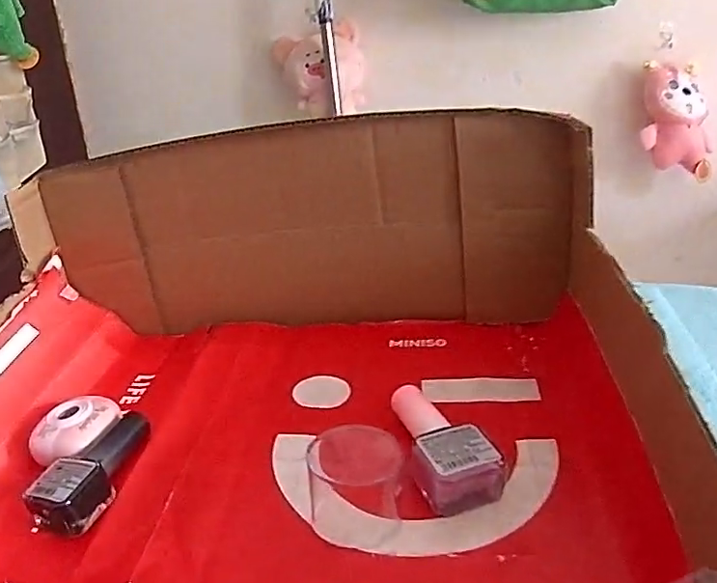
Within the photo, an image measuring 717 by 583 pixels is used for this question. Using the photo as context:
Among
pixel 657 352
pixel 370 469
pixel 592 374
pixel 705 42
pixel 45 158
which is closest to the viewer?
pixel 657 352

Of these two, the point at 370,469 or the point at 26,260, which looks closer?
the point at 370,469

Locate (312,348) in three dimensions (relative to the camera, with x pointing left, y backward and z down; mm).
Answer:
(29, -372, 36)

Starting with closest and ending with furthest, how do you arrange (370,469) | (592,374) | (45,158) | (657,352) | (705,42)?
(657,352), (370,469), (592,374), (705,42), (45,158)

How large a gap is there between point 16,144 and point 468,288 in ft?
3.899

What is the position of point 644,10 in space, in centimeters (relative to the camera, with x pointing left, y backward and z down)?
(-62.1, -107.3, -63.8)

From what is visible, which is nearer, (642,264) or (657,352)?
(657,352)

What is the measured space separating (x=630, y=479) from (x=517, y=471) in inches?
2.19

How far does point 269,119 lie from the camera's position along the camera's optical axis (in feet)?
4.437

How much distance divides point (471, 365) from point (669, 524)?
0.173 metres

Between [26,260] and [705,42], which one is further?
[705,42]

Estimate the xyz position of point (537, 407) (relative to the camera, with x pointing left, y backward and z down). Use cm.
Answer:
(-9.6, -30.1, 5.8)

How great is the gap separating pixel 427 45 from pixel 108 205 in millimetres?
1016

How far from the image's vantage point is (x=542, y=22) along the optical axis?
1140 mm

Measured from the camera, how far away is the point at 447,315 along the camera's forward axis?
386mm

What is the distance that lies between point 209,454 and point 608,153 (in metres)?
1.212

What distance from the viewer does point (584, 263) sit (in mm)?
329

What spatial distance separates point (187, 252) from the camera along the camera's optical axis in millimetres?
388

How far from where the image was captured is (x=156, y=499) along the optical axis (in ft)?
0.815

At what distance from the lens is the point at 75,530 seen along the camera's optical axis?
8.90 inches

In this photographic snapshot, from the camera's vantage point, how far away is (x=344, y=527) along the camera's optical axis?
0.755 feet

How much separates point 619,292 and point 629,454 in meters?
0.075

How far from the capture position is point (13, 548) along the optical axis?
222mm
